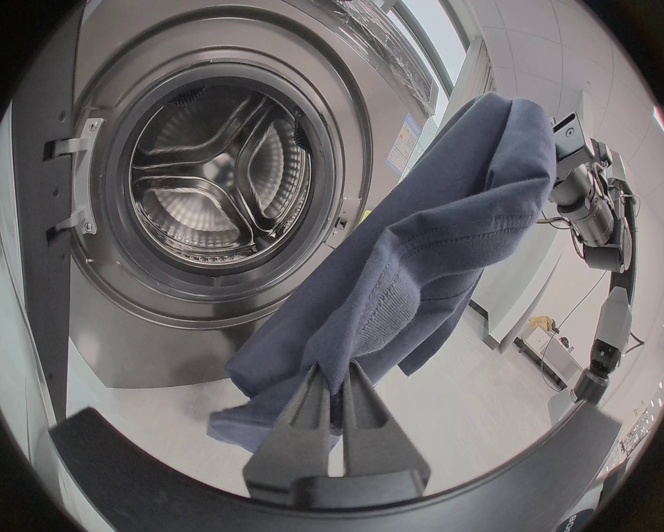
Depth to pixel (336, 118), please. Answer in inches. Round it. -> 8
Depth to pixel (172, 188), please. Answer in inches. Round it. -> 13
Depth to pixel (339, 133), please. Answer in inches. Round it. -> 9
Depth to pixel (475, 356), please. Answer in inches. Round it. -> 39
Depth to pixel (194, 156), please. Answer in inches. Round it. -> 13
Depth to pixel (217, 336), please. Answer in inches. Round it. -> 12
